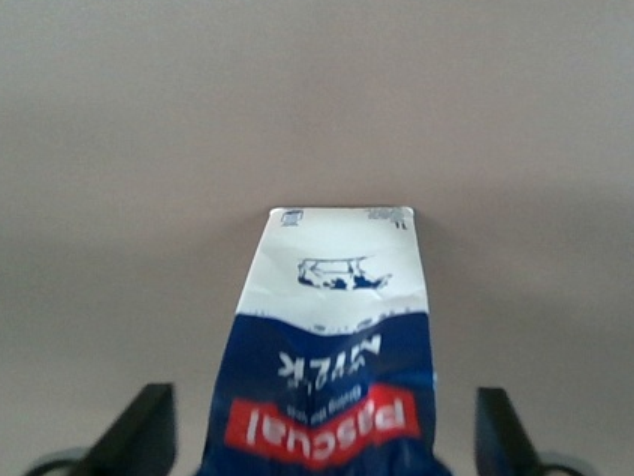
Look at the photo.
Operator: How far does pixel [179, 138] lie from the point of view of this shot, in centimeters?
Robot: I'd estimate 30.4 cm.
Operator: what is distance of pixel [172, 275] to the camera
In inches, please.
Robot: Close to 12.8 in.
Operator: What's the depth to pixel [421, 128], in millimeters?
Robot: 291 mm or so.
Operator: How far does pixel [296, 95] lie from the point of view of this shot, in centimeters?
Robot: Close to 29.2 cm.
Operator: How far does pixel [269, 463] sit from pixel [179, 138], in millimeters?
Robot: Roughly 213 mm in a straight line.
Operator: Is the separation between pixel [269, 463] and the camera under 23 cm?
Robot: yep
